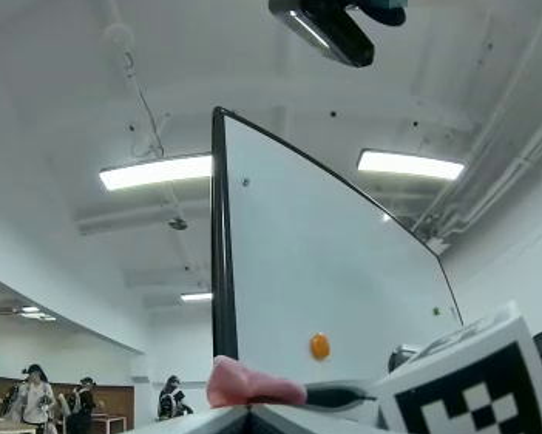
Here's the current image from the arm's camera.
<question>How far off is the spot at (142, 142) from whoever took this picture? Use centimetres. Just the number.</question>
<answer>224</answer>
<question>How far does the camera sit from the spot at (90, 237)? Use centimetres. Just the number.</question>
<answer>292</answer>
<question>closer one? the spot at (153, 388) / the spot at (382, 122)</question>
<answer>spot at (382, 122)</answer>
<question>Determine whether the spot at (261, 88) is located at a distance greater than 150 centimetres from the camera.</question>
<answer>yes</answer>
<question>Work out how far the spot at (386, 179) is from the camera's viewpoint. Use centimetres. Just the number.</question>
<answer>331</answer>
